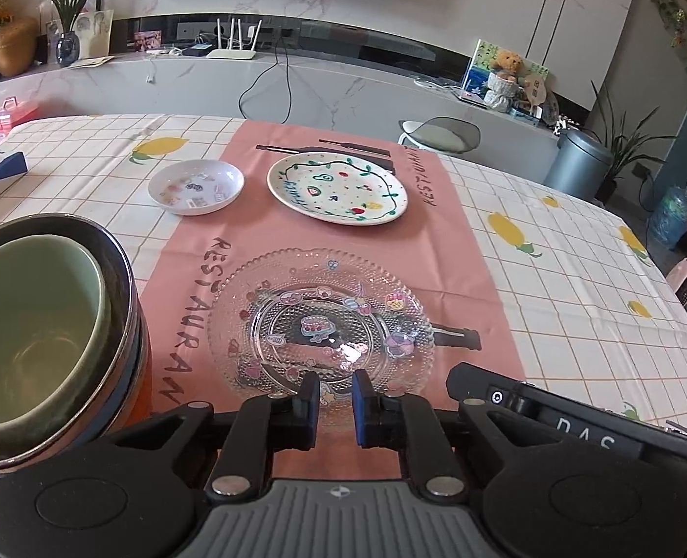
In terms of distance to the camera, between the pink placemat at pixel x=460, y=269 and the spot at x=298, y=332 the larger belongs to the pink placemat at pixel x=460, y=269.
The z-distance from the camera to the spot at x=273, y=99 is 1344 mm.
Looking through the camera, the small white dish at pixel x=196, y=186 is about 343 mm away.
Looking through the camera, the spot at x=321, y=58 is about 1400 mm away.
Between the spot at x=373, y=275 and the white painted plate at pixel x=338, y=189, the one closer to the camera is the spot at x=373, y=275.
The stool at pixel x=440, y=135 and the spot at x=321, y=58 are 681 mm apart.
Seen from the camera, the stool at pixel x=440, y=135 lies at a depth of 1168 mm.
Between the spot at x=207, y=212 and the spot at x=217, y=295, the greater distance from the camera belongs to the spot at x=207, y=212.
